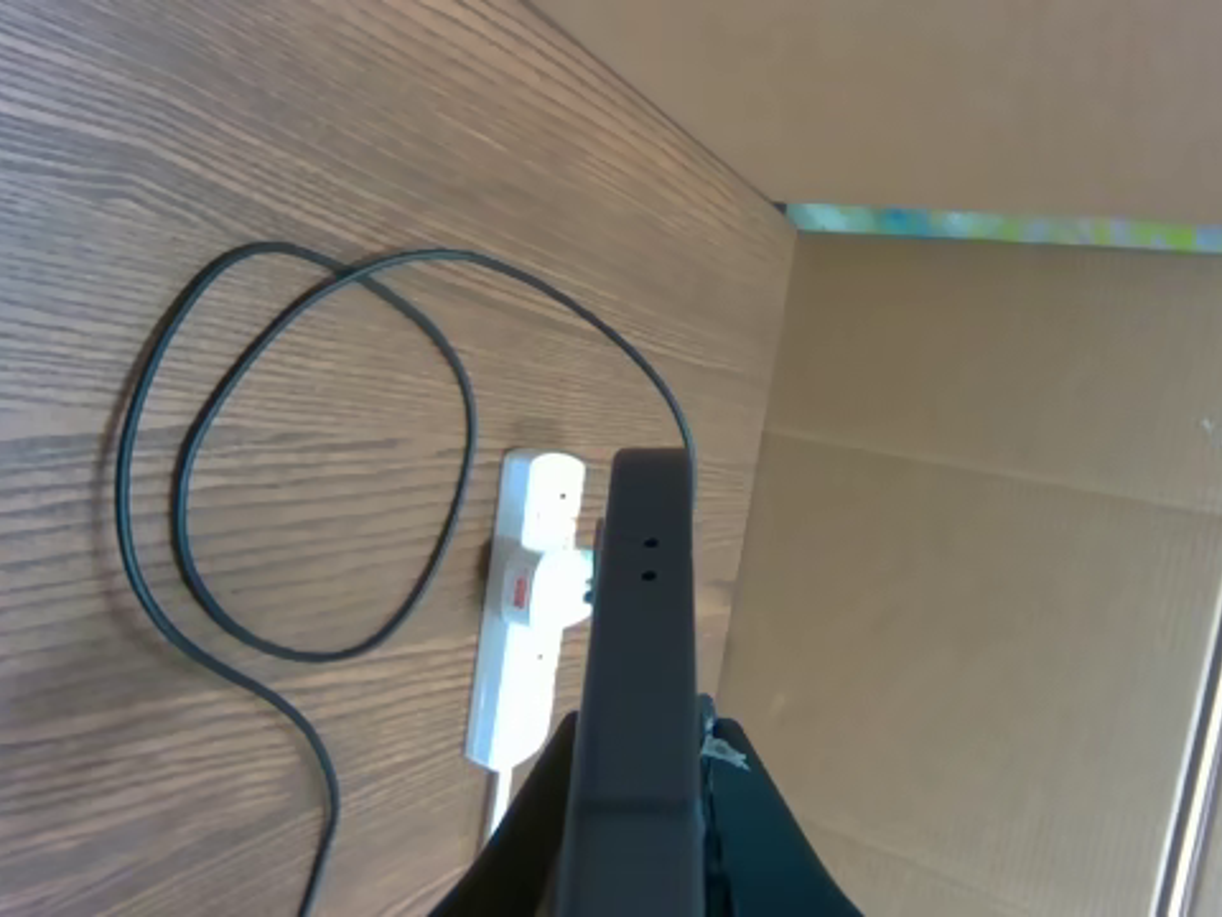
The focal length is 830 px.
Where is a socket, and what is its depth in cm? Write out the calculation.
Location: (515, 638)
Edge pixels: (514, 765), (557, 454)
Span in pixels = √((557 − 514)² + (765 − 454)²) = 314 px
True span ≈ 20.8 cm
Distance = focal length × true span ÷ span in pixels = 830 × 20.8 ÷ 314 = 55.0 cm
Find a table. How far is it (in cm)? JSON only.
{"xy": [1, 154], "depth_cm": 27.2}
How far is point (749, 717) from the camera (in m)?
0.880
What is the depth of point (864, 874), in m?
0.816
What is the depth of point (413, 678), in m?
0.484
